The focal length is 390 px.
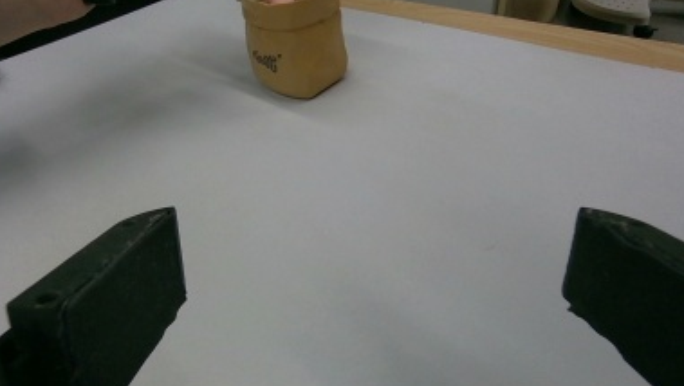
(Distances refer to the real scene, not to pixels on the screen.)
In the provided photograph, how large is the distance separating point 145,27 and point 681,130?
0.56 meters

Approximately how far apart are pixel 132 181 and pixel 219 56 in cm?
19.0

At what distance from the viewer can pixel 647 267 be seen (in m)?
0.07

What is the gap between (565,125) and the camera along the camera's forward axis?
0.842 feet

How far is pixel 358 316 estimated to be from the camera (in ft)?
0.58

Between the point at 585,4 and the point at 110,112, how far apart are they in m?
1.86

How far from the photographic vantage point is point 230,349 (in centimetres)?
17.1

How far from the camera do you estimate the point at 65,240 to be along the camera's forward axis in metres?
0.23

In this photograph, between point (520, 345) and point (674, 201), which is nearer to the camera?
point (520, 345)

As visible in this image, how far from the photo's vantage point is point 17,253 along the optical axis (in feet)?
0.75

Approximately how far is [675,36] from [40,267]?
205.6 centimetres

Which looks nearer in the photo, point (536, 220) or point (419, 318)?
point (419, 318)

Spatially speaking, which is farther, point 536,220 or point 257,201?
point 257,201

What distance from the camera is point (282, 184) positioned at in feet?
0.81

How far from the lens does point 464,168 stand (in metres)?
0.24

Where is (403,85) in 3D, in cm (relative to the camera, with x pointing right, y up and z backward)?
(5.0, 8.7, -31.8)

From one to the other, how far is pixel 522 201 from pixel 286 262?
131mm

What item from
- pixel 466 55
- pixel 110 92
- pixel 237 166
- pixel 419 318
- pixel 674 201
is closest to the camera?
pixel 419 318

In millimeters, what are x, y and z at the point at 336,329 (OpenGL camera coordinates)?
(-2, -60, -173)

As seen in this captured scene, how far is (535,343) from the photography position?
0.16 m

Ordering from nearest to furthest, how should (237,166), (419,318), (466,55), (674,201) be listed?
(419,318), (674,201), (237,166), (466,55)

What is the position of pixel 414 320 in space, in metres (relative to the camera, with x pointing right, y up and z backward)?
(0.032, -0.056, -0.172)
